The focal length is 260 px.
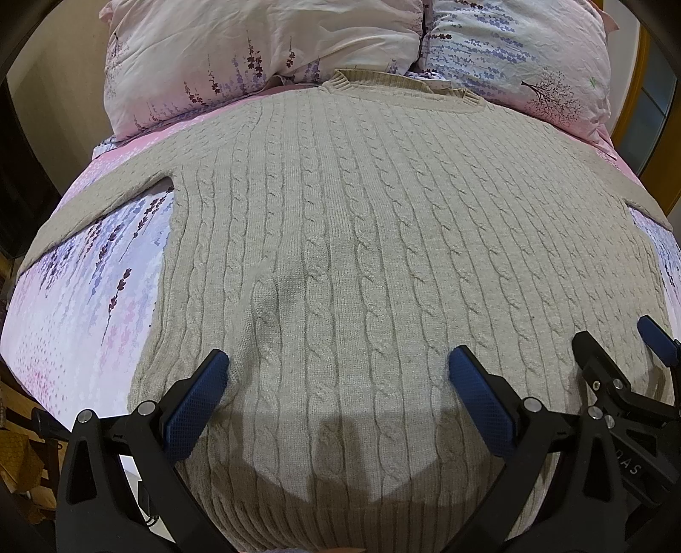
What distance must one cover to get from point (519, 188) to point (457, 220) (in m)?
0.086

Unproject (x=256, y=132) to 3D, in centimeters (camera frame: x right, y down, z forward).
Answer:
(-7.7, -13.6, 21.2)

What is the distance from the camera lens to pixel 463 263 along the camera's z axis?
0.426 feet

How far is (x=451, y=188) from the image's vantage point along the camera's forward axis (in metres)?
0.163

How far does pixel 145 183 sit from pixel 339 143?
17.7cm

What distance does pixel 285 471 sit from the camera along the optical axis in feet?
0.268

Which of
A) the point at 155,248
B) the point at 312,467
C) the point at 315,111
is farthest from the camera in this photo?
the point at 315,111

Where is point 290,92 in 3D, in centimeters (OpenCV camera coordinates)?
(-6.2, -23.3, 26.8)

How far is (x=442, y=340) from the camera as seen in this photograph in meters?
0.109

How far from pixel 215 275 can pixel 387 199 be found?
110 millimetres

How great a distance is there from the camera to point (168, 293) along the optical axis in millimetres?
125

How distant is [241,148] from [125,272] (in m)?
0.140

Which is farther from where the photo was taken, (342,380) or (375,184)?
(375,184)

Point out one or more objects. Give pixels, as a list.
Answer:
- beige cable-knit sweater (361, 238)
- floral sheet (84, 289)

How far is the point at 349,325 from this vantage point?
115 millimetres

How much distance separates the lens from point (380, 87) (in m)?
0.275

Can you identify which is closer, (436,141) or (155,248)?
(155,248)

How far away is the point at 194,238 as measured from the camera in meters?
0.145
